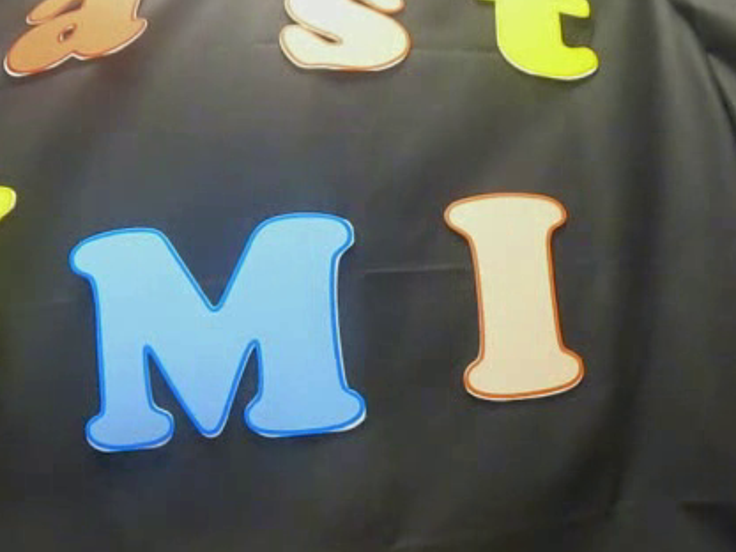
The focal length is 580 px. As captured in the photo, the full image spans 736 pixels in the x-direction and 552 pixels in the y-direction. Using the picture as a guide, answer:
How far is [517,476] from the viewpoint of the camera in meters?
0.643

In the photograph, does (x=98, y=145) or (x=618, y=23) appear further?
(x=618, y=23)

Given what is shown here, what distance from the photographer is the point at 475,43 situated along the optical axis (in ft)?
2.614

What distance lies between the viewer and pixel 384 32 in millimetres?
789

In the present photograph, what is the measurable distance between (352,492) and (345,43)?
701 mm

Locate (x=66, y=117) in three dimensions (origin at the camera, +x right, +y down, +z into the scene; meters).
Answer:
(-0.403, -0.271, 0.674)

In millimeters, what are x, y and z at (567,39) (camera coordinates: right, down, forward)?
(308, -463, 826)

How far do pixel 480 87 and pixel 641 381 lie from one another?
51.2cm

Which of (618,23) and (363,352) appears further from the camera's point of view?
(618,23)

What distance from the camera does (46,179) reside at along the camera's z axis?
2.153 ft

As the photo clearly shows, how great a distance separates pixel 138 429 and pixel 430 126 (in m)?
0.576

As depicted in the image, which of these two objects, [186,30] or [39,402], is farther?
[186,30]

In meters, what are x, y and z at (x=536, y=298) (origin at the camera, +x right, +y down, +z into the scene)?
(0.213, 0.026, 0.700)

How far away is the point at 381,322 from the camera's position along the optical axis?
2.243 feet

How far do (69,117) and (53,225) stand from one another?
0.176 metres

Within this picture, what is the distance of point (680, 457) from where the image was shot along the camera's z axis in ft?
2.034

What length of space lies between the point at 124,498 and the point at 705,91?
1065 mm

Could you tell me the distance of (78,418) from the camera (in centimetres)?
61.3

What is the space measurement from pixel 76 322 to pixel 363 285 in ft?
1.178

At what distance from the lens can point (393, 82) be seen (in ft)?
2.502

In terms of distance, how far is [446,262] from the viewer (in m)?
0.706
